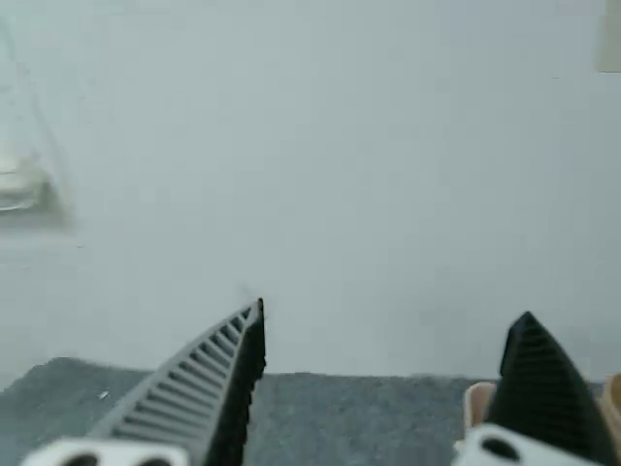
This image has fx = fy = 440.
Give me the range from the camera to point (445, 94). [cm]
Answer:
~38.9 centimeters.
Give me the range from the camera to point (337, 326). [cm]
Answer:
~54.2 centimeters.
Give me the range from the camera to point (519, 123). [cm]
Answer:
~39.5 centimeters.
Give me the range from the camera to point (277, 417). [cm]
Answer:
~45.7 centimeters.
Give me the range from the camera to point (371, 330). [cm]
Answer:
~53.7 centimeters.
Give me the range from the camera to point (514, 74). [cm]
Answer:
~37.4 centimeters.
